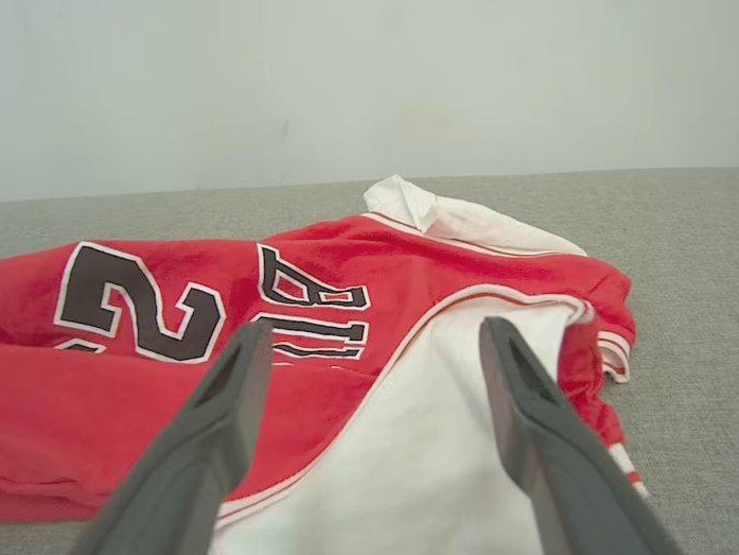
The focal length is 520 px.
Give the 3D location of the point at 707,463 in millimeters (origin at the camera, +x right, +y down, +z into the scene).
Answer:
(135, 74, 194)

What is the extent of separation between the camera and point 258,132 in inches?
25.25

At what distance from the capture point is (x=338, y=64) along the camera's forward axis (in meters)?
0.597

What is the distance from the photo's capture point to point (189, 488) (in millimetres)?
74

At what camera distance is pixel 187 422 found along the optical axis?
0.084 metres

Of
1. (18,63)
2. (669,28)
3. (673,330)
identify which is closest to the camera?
(673,330)

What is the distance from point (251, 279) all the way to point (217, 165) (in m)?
0.438

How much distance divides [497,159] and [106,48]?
1.509 ft

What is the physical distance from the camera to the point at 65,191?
69.6cm

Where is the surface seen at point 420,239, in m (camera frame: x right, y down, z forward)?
(0.030, -0.022, 0.305)

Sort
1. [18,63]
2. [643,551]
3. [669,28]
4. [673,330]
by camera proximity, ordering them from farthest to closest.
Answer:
1. [18,63]
2. [669,28]
3. [673,330]
4. [643,551]

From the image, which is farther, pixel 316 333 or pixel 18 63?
pixel 18 63

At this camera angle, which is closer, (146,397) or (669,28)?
(146,397)

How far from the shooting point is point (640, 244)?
1.086 feet

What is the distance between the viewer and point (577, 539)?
0.065 m

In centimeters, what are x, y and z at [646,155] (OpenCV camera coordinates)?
(33.1, -14.6, 61.8)

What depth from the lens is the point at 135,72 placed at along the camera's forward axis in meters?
0.617

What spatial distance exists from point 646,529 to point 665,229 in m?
0.335

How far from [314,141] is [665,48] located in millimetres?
402

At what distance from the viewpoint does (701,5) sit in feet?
1.768

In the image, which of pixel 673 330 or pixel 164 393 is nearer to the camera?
pixel 164 393

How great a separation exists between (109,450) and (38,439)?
0.031m

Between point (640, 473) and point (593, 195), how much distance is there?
10.44 inches
